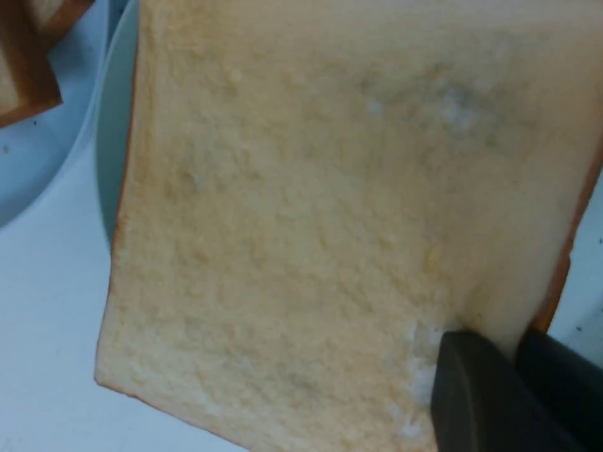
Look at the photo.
(1) Tell me how far into the scene the spot at (563, 24) sits, measured from the camera. (Unit: inches) Tell me briefly.
Solution: Maybe 4.0 inches.
(2) Tell me how far into the scene the spot at (414, 301) sits, measured from the camera. (Unit: inches) Tell me briefly.
Solution: Maybe 4.5 inches.
(3) Tell me how far into the scene the spot at (193, 242) sits, measured from the camera. (Unit: inches) Tell me briefly.
Solution: Maybe 5.3 inches.
(4) Tell me how far into the scene the spot at (349, 182) sits, measured from the camera. (Unit: inches) Tell me briefly.
Solution: Maybe 4.7 inches.
(5) Tell me how far into the scene the spot at (271, 141) sits, measured from the camera. (Unit: inches) Tell me briefly.
Solution: Maybe 4.9 inches.
